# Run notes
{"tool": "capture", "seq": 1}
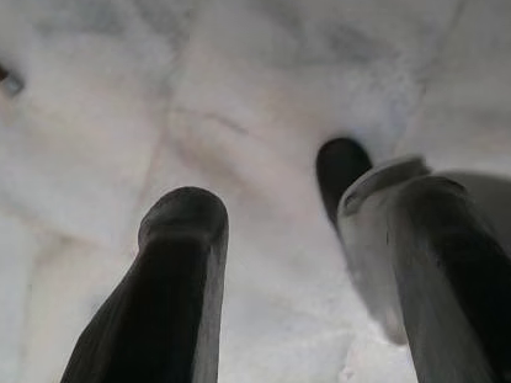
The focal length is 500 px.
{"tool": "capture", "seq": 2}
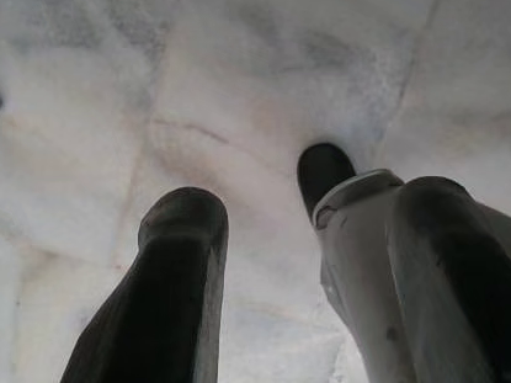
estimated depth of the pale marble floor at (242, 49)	568 mm
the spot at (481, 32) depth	542 mm
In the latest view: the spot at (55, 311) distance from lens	644 mm
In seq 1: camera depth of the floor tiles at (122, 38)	584 mm
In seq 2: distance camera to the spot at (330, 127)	573 mm
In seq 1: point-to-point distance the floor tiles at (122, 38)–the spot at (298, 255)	326 mm
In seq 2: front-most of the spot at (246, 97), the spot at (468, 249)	the spot at (468, 249)
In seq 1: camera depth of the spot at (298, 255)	599 mm
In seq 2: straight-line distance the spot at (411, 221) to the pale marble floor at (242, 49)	507 mm
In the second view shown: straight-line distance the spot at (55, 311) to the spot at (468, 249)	652 mm
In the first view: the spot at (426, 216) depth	88 mm
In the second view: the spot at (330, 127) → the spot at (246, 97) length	102 mm
